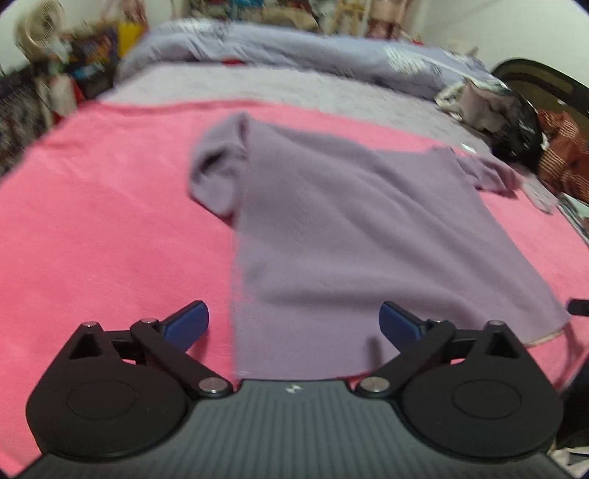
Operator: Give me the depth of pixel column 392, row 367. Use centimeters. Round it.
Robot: approximately 7 cm
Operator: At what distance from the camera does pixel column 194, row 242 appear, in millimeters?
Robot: approximately 215 mm
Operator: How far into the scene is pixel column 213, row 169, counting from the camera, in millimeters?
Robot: approximately 272 mm
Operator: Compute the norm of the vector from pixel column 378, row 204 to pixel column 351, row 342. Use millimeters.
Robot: approximately 149 mm
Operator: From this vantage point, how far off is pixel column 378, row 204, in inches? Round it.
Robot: approximately 10 in
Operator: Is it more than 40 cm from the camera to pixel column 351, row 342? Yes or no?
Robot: no
